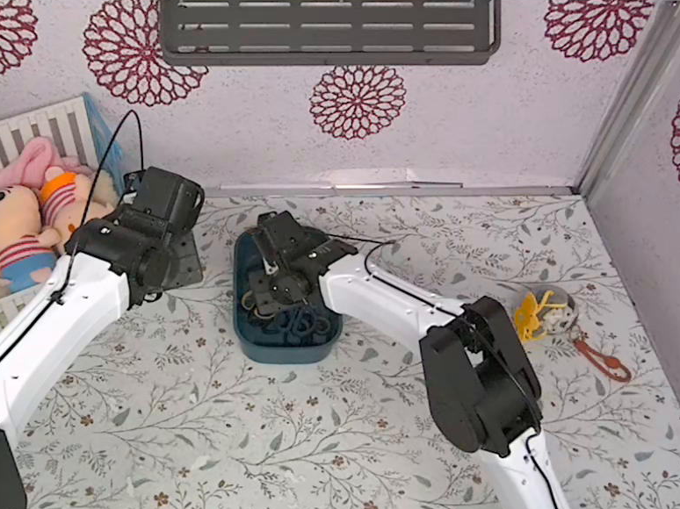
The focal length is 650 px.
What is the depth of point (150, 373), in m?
1.003
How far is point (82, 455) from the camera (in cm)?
91.5
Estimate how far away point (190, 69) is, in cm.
110.0
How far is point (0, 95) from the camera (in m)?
1.117
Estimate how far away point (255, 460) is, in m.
0.911
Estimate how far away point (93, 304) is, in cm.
55.1
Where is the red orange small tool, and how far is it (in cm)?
(604, 362), 100.8 cm
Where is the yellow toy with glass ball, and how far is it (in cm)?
(543, 312), 98.9 cm
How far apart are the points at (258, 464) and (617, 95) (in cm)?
87.6
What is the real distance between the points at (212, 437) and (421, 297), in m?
0.408
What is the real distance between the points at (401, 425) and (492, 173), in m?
0.590
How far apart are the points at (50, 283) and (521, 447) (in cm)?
46.6
